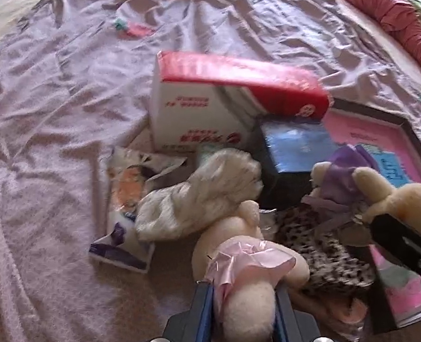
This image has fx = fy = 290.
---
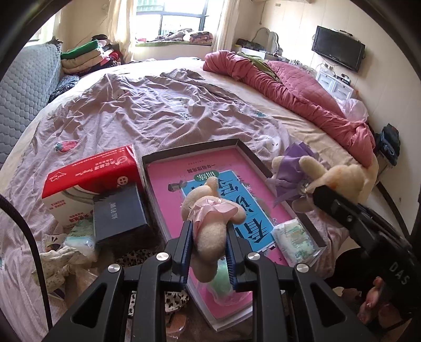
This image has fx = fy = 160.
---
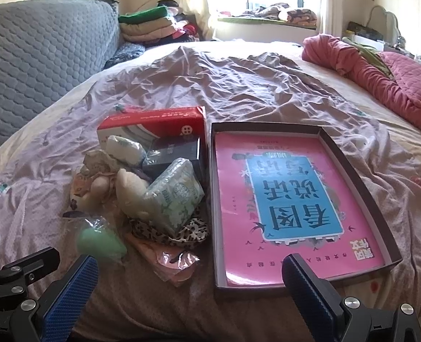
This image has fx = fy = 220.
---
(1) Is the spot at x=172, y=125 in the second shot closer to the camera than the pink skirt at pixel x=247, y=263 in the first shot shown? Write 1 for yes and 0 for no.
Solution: 0
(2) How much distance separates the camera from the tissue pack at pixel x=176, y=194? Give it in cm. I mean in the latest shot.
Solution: 23.3
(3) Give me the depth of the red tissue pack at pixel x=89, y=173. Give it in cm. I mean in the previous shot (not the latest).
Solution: 18.5
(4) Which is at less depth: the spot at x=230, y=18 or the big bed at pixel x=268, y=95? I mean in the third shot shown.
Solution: big bed at pixel x=268, y=95
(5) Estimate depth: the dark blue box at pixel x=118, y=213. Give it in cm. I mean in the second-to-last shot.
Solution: 17.7
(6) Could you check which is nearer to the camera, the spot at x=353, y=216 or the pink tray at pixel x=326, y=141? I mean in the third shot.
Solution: spot at x=353, y=216
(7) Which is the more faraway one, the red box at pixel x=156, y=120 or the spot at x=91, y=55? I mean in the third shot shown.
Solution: spot at x=91, y=55
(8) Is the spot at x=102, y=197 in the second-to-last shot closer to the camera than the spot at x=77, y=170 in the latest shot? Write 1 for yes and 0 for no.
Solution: 1
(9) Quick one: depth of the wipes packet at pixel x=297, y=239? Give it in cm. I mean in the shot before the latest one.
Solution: 21.7
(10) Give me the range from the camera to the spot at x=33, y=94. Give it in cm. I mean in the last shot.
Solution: 63.1
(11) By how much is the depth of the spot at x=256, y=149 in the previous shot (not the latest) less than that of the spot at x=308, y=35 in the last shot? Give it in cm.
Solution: 208.9
